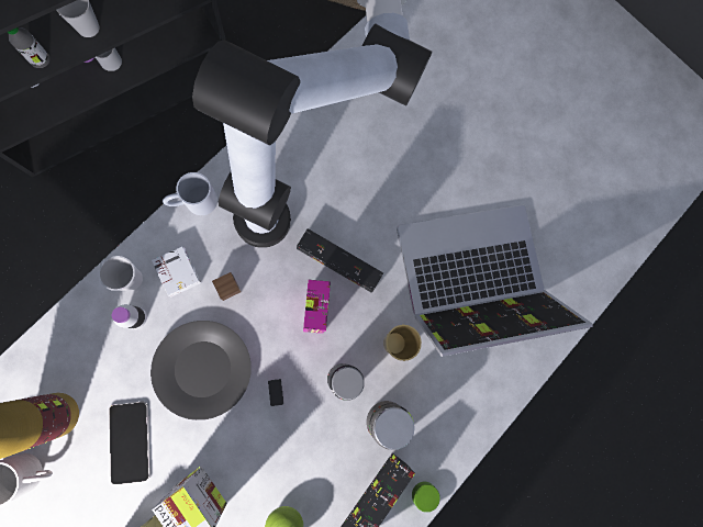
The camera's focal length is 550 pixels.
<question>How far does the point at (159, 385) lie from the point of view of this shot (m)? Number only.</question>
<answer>1.110</answer>
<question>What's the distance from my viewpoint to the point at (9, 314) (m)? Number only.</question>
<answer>1.919</answer>
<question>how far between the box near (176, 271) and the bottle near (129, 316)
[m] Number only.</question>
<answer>0.135</answer>
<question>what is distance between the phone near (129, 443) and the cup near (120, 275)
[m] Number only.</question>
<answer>0.340</answer>
